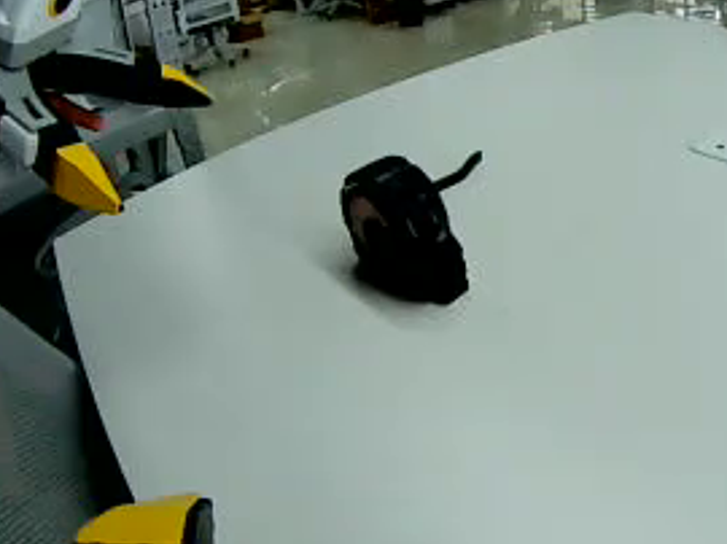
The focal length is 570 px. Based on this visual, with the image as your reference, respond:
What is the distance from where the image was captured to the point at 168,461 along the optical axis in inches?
12.74

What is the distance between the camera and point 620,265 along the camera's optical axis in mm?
382

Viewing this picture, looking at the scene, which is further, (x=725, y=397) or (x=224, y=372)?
(x=224, y=372)

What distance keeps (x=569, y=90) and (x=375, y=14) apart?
14.065ft

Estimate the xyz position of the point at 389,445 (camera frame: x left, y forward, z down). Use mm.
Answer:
(-11, 304, 95)

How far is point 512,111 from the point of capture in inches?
25.51

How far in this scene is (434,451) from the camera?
29.4 centimetres

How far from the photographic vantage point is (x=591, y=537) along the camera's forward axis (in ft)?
0.753

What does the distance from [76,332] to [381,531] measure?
329mm

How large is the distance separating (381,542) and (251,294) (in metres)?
0.238

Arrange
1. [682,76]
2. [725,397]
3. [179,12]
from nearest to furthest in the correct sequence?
[725,397], [682,76], [179,12]

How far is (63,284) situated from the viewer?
525 millimetres

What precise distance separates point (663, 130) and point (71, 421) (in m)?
0.631

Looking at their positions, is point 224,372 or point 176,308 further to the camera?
point 176,308

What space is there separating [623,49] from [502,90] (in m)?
0.285

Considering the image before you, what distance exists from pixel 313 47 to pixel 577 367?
4306 mm

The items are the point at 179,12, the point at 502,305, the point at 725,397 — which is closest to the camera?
the point at 725,397

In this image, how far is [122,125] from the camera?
1048 mm

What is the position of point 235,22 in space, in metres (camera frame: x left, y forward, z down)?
(1.183, 4.442, -2.040)

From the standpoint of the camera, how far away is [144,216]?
1.970 ft

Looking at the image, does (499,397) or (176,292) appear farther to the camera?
(176,292)

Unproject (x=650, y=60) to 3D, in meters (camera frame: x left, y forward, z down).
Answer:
(-0.429, 0.752, -0.329)

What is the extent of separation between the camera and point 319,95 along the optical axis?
126.16 inches
